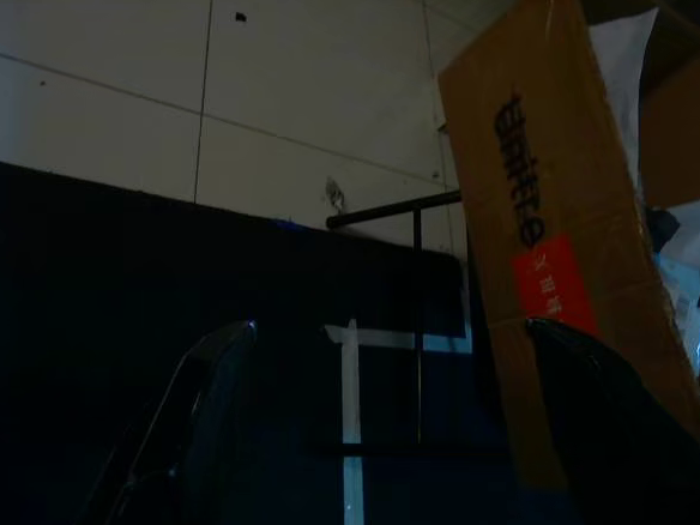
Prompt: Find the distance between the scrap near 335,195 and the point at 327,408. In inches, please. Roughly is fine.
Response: Around 16 inches.

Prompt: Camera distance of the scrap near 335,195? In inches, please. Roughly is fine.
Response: Around 38 inches.

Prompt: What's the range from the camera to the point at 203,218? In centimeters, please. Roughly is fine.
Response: Around 82 centimeters.

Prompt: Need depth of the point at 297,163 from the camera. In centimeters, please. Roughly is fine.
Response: Around 95 centimeters.

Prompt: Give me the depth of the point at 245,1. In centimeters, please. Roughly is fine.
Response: Around 100 centimeters.

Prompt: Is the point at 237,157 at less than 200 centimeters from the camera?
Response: Yes.

